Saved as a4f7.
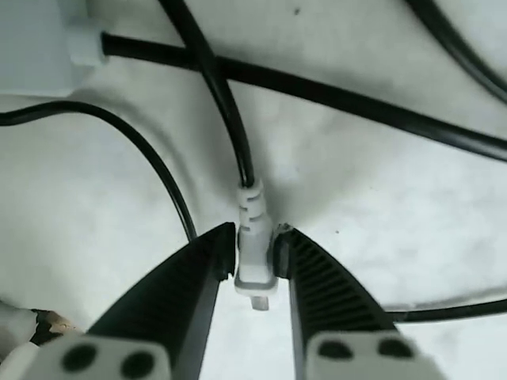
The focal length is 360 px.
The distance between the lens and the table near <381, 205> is 5 inches.
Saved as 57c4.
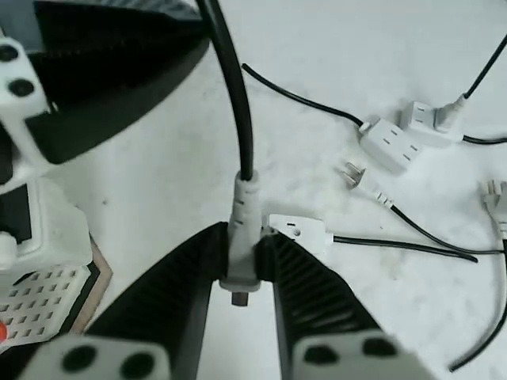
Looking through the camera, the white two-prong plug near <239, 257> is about 5 inches away.
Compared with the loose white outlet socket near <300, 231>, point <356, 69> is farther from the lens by 3 inches.
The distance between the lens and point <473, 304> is 12 inches.
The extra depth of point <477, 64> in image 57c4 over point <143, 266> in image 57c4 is 4 inches.
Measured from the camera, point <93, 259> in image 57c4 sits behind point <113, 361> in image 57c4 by 8 inches.
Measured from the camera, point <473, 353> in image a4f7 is 6 inches away.
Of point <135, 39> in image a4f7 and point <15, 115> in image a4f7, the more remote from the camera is point <15, 115> in image a4f7.
